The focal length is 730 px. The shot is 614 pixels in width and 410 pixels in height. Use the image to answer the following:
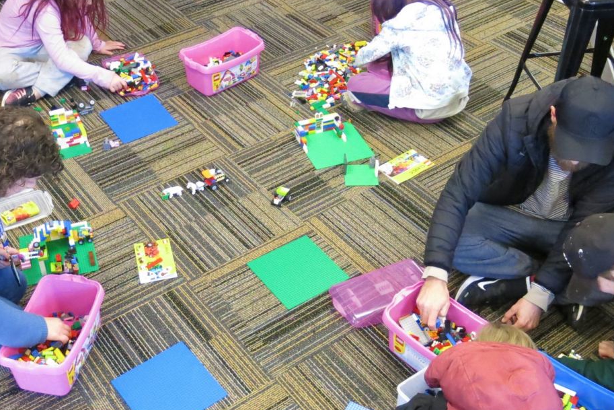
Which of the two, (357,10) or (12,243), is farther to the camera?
(357,10)

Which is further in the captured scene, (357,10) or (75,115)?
(357,10)

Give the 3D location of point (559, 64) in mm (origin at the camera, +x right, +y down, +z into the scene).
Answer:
(1022, -569, 2931)

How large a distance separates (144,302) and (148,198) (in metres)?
0.53

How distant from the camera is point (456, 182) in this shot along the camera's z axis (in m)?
2.32

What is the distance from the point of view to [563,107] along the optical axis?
196 centimetres

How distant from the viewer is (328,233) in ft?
9.05

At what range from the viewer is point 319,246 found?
2706mm

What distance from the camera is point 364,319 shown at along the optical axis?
2406mm

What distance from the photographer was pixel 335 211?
9.36 ft

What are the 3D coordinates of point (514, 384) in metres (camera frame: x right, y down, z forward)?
(0.44, 0.38, 1.54)

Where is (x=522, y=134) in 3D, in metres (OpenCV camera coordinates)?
(0.65, -0.21, 2.20)

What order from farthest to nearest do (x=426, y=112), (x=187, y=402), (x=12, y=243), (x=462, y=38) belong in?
(x=462, y=38) → (x=426, y=112) → (x=12, y=243) → (x=187, y=402)

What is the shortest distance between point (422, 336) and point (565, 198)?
674mm

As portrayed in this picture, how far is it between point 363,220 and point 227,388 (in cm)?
89

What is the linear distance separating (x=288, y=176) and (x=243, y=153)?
0.24 meters

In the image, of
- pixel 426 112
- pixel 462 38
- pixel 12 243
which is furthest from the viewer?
pixel 462 38

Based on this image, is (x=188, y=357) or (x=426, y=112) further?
(x=426, y=112)

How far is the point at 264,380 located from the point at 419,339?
498 mm

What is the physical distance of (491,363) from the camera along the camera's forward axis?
1.58 m

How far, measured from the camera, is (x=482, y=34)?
3853 millimetres

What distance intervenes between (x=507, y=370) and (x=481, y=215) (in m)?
1.06

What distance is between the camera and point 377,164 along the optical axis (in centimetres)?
302
